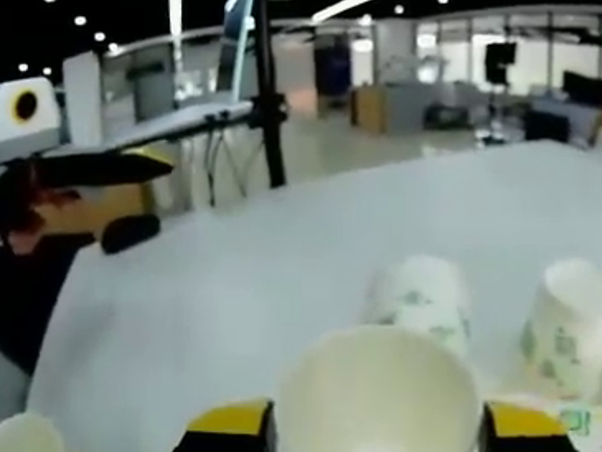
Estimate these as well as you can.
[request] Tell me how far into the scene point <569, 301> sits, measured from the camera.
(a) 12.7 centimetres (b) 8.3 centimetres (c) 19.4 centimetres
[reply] (a) 12.7 centimetres
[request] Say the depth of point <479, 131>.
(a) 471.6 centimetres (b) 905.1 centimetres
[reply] (a) 471.6 centimetres
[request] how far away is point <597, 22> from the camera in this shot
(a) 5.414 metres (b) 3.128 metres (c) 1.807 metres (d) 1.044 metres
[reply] (b) 3.128 metres
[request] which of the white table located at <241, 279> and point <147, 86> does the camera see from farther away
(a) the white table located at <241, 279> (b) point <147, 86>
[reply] (b) point <147, 86>
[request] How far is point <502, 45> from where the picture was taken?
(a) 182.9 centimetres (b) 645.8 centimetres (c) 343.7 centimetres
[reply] (c) 343.7 centimetres
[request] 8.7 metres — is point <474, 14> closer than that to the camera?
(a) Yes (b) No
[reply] (a) Yes
